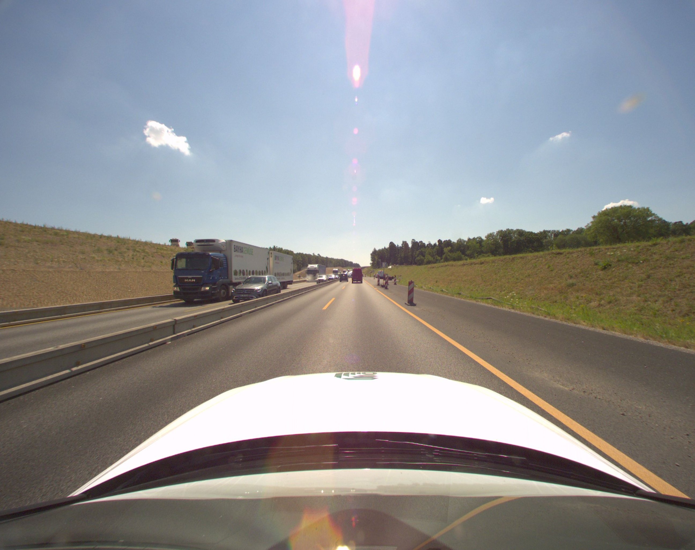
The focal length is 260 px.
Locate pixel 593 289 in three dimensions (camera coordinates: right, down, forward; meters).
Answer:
(11.13, 0.75, 12.01)

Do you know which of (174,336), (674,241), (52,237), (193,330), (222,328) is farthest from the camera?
(52,237)

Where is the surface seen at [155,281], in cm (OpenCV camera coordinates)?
(-3595, 140, 4751)

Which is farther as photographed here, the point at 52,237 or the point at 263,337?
the point at 52,237

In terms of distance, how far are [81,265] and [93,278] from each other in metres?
3.80

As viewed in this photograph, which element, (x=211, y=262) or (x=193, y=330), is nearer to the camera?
(x=193, y=330)

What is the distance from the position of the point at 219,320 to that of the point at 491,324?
28.3 feet

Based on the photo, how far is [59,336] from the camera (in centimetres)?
714

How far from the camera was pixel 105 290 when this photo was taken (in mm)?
36160

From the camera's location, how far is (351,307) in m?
12.6

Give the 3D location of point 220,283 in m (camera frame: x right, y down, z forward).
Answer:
(-8.08, 0.58, 15.95)

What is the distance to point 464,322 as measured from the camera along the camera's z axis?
326 inches

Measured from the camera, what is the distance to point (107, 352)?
4.75 m

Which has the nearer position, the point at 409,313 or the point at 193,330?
the point at 193,330

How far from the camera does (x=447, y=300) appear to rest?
51.1ft

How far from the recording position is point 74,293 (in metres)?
32.1

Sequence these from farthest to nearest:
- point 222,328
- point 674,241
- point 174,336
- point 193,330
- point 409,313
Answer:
point 674,241 > point 409,313 > point 222,328 > point 193,330 > point 174,336

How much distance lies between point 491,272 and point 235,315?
71.1ft

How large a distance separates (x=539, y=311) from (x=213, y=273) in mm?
16821

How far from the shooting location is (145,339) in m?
5.62

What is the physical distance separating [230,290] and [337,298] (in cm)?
718

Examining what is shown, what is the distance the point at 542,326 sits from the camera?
7507 mm

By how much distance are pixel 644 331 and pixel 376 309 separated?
8446mm
